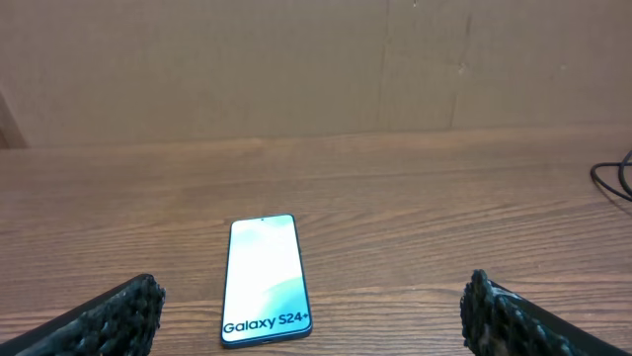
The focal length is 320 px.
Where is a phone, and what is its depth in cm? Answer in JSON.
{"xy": [267, 314], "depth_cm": 26.9}
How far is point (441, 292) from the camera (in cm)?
29.7
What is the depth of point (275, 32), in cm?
53.5
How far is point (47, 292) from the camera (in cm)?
30.7
